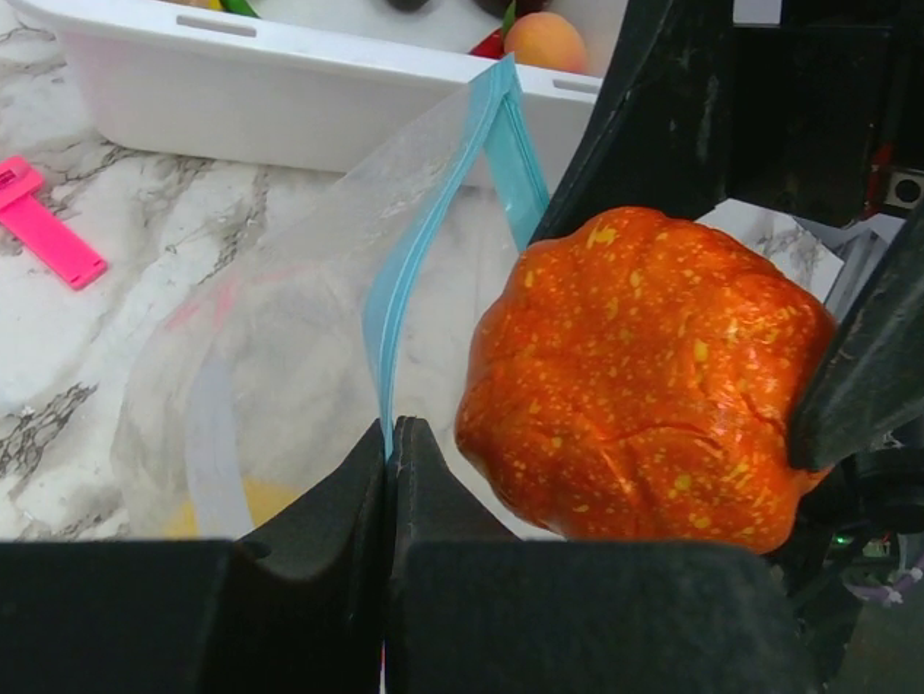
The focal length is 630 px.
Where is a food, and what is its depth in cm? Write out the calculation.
Position in the image: (650, 340)
Edge pixels: (470, 360), (800, 390)
Size in the image = √((800 − 470)² + (390 − 360)²) = 331 px
Actual size ≈ 6.5 cm
Depth = focal length × actual size ÷ size in the image = 630 × 6.5 ÷ 331 = 12.4 cm
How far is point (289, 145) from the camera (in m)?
0.426
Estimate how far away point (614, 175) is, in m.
0.161
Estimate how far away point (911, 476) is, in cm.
37.7
